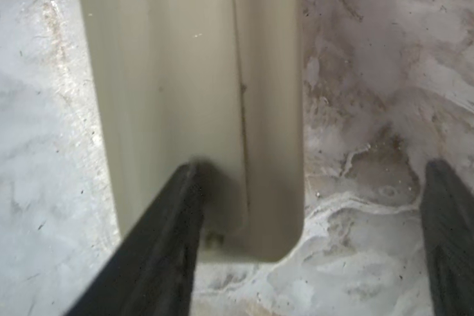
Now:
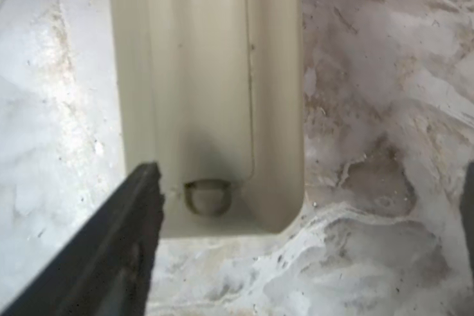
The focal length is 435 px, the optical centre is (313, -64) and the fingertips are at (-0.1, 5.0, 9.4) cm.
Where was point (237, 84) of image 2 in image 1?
[227, 129]
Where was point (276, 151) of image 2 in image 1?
[273, 186]
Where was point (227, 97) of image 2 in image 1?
[216, 143]
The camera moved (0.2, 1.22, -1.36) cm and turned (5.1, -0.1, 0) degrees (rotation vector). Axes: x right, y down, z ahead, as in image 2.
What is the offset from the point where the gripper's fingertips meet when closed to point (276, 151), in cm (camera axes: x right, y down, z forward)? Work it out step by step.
Same point in image 1: (273, 186)
Lens distortion: small
With the camera's turn undone = (273, 186) rotated by (-5.1, 0.1, 0) degrees = (271, 240)
Shift in y = 240 − 151 = 89 px
Pixels from centre = 240 − (-64) = 304 px
Depth = (focal length × move down − pixels from centre × move ahead) / shift = (435 × 1.22 − 304 × (-1.36)) / 89 = (530.7 − (-413.44)) / 89 = 944.14 / 89 = 10.6 cm
Right of the camera ≈ -0.9 cm
Down from the camera ≈ 4.9 cm
Offset = (right, down, depth) − fingertips = (-0.9, 4.9, 10.6) − (-0.1, 5.0, 9.4) = (-0.8, -0.1, 1.2) cm
Between the fingers? maybe
